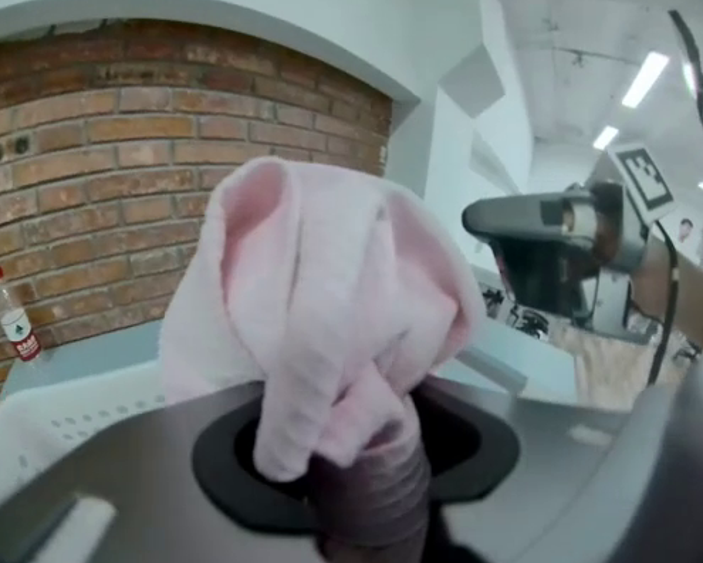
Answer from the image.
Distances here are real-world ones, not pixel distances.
dist the spot at <330, 158> to the spot at <230, 167> ... 30.7 centimeters
closer: the spot at <230, 167> or the spot at <362, 120> ... The spot at <230, 167>
nearer to lens (the spot at <175, 233> / the spot at <210, 273>) ... The spot at <210, 273>
the spot at <389, 451> depth from viewpoint ... 7.3 centimeters
the spot at <412, 81> distance from lens ... 53.7 centimeters
sensor-to-spot at <330, 158> distance ... 60.7 centimeters
